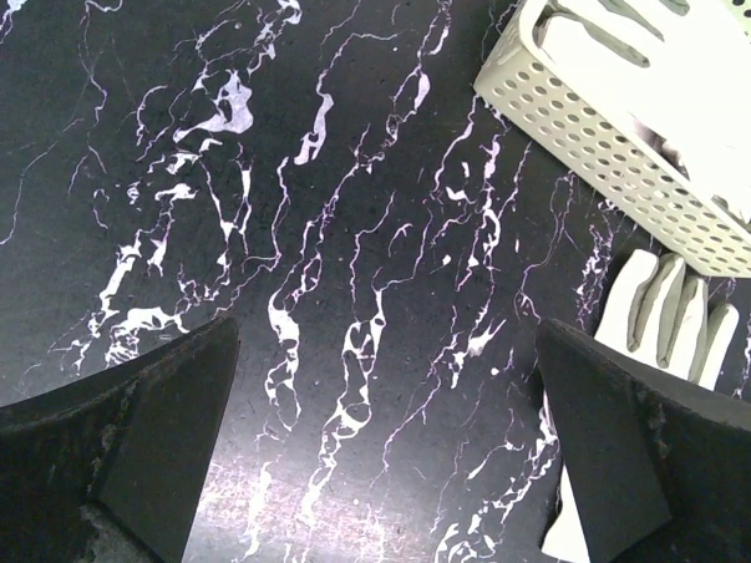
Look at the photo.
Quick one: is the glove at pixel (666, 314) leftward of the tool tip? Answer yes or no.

No.

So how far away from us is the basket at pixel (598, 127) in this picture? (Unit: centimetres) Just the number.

31.5

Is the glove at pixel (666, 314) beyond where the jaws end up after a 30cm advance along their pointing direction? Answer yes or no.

No.

